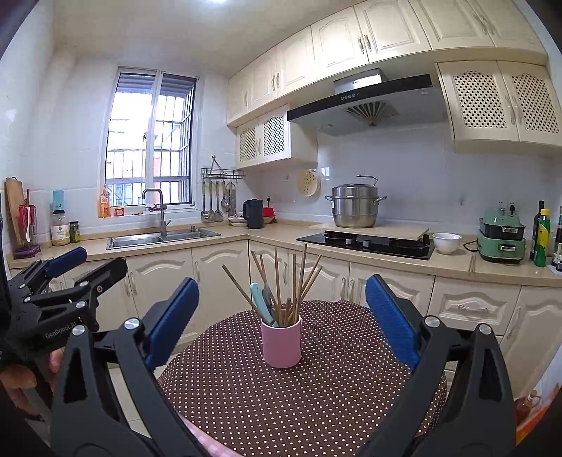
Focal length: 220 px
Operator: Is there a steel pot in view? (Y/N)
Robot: Y
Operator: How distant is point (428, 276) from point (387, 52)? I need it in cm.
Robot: 107.9 cm
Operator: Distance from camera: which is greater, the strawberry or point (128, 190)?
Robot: I can't answer that: there isn't a strawberry in the photo.
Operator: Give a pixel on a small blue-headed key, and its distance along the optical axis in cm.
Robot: I don't see the small blue-headed key anywhere in the frame.
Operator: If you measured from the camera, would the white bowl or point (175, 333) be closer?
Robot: Point (175, 333)
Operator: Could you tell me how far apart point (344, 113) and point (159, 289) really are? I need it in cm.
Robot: 153.6 cm
